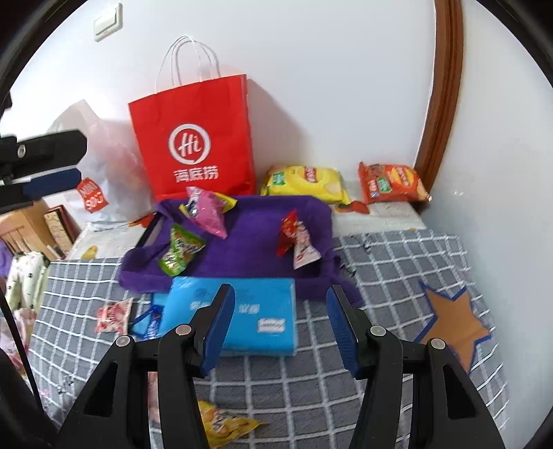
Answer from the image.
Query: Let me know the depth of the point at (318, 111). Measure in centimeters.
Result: Approx. 41.4cm.
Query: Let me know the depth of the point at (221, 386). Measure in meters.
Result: Approx. 0.199m.
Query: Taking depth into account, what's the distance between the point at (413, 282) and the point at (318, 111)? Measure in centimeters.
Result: Approx. 39.7cm.
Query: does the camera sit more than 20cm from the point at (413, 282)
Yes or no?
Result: Yes.
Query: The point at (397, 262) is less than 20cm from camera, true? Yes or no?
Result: No.
